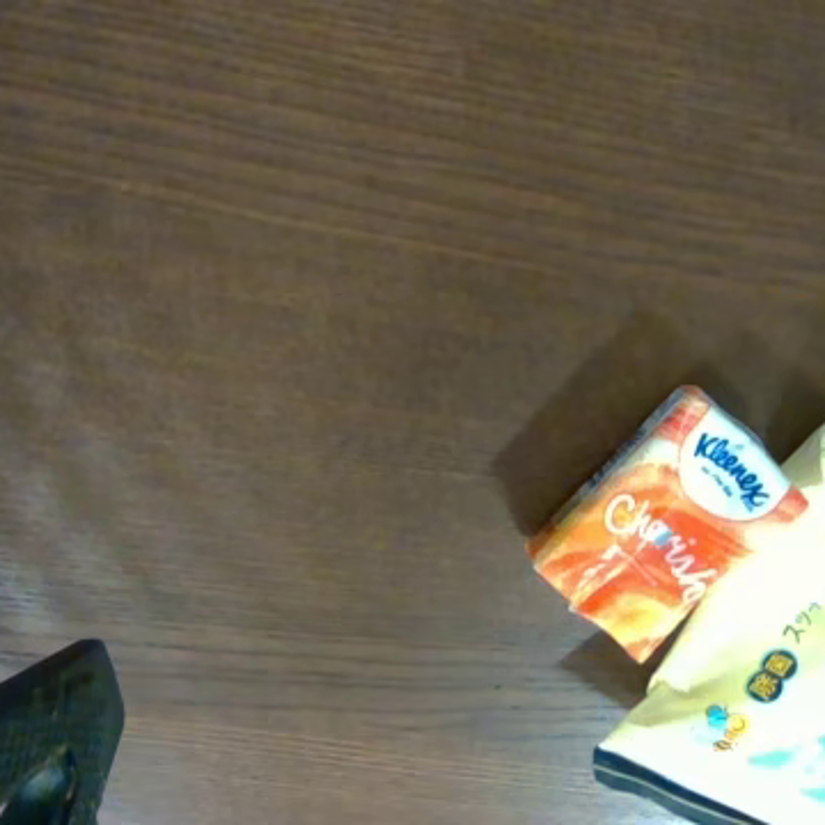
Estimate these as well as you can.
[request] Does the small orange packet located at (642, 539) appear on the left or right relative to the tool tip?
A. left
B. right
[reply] B
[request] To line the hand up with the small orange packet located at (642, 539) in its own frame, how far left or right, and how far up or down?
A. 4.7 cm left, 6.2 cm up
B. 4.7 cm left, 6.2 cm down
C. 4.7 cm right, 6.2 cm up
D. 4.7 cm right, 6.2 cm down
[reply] D
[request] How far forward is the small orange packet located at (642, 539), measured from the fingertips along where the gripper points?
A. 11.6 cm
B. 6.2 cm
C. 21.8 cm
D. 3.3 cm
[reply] A
